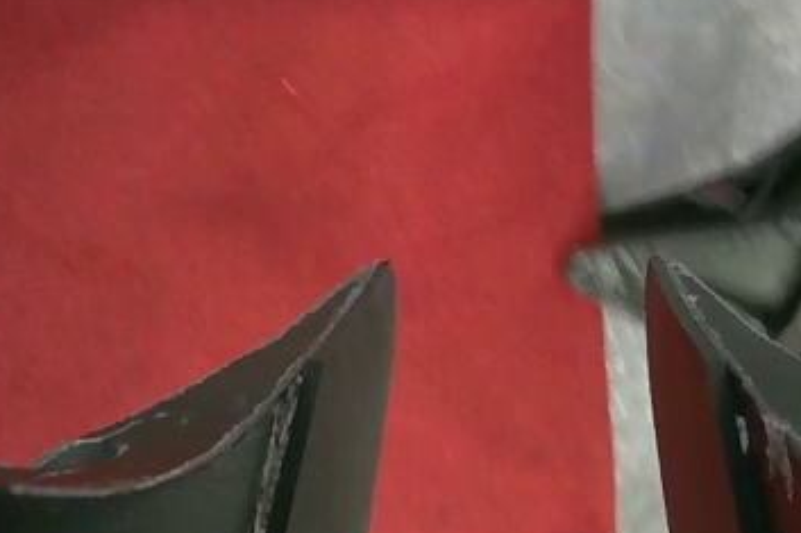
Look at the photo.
Q1. From the jaws, how far left or right is the cloth located at (85, 173)?
A1. 113 millimeters left

